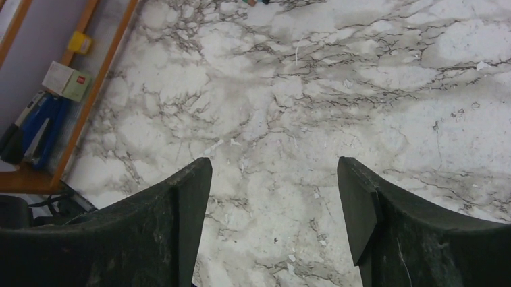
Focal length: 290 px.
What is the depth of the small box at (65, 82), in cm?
54.1
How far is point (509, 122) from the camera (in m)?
0.24
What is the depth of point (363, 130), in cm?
29.4
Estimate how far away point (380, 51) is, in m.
0.31
